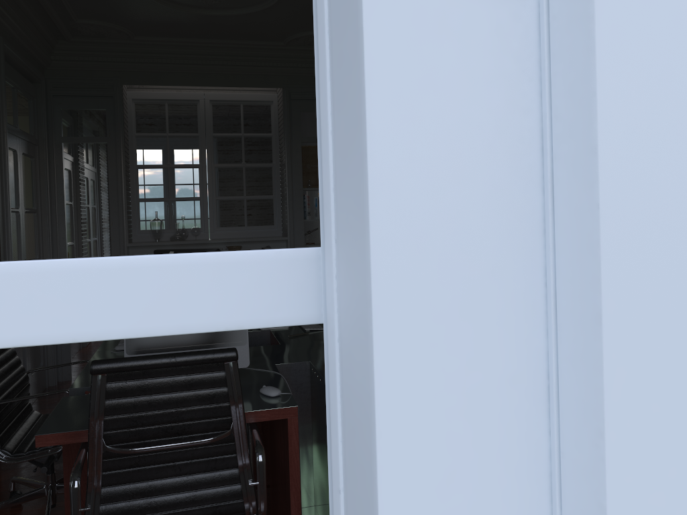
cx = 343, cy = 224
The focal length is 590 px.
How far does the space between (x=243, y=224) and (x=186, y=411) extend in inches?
170

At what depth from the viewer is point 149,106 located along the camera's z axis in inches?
229

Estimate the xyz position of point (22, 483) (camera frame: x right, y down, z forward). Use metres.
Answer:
(-1.60, 1.29, 2.96)

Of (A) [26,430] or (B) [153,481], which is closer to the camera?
(B) [153,481]

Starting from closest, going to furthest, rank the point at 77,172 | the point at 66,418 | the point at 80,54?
the point at 66,418
the point at 80,54
the point at 77,172

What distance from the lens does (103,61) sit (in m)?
5.32

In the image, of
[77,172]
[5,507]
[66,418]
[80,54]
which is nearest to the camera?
[66,418]

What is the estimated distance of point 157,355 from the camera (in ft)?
5.74

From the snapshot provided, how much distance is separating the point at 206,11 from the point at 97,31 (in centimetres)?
107

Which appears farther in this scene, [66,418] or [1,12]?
[1,12]

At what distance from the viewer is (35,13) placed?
4.41 metres

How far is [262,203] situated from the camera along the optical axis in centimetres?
610

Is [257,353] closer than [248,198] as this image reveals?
Yes

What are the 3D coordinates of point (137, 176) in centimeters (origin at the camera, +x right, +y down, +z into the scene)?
(-200, -47, 578)

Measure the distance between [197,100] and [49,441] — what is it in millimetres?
4456

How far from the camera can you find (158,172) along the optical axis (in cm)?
585

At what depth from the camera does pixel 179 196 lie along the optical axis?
5.90 metres

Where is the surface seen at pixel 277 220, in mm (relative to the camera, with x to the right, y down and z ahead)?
(-680, -34, 6110)

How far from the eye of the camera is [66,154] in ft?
20.3

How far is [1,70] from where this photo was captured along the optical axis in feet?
13.2

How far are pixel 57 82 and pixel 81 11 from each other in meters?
1.05

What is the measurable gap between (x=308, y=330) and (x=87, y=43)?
345cm

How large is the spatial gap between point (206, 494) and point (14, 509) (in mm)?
1686
